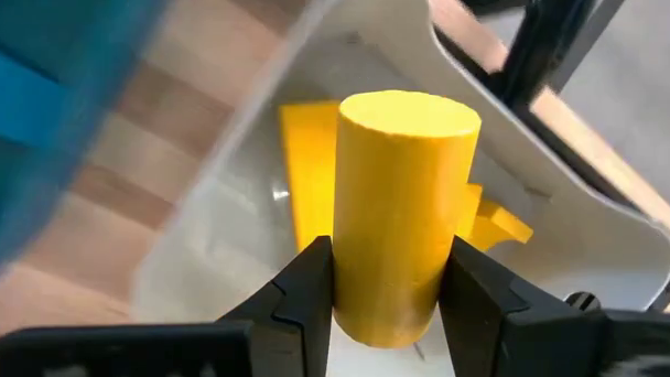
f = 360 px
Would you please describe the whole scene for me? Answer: A black gripper holds a yellow cylinder above a white bin that contains other yellow pieces. A surface with light and darker brown patches is on the left, with a blurry blue object at its edge. Black parts and a light wood-coloured strip can be seen at the upper right, against a grey background.
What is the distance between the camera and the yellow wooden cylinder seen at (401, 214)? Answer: The distance from the camera to the yellow wooden cylinder seen at (401, 214) comes out to 75 mm.
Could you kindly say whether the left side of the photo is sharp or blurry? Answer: It is blurry.
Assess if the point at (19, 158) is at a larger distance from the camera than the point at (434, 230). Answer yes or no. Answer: yes
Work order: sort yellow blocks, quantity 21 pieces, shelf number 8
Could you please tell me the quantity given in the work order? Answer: 21 pieces
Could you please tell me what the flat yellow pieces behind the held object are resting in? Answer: A white bin
